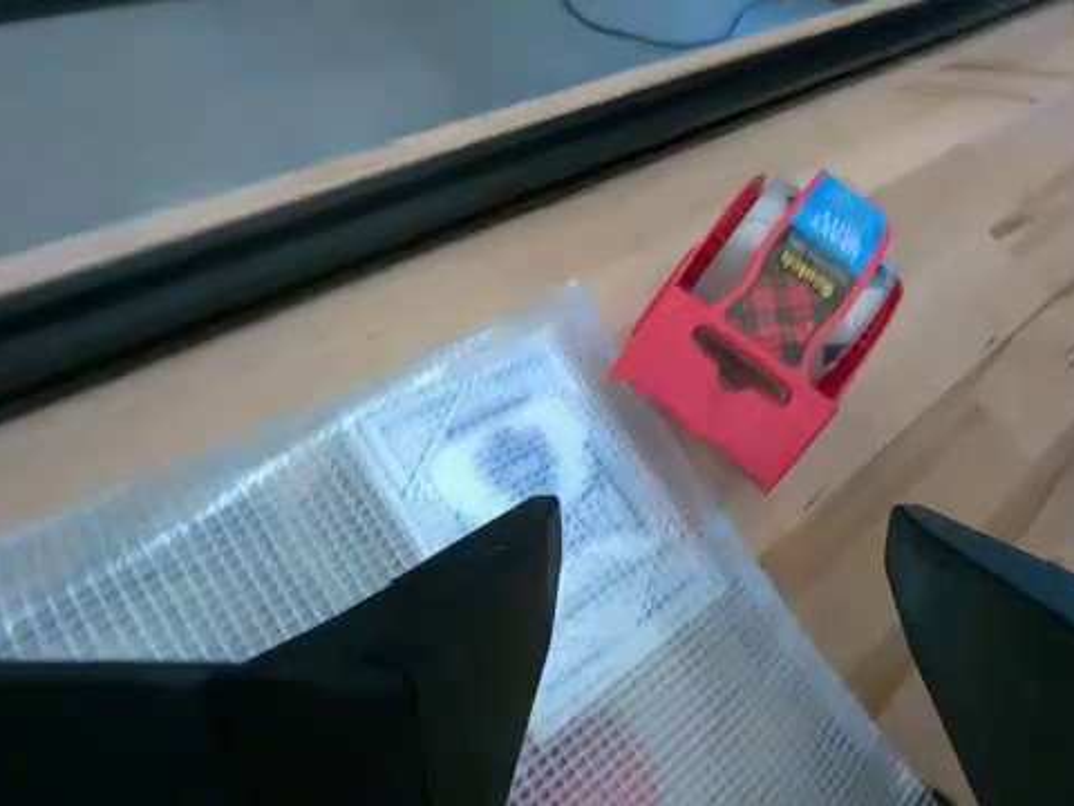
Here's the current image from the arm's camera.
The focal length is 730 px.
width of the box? ~0.061 meters
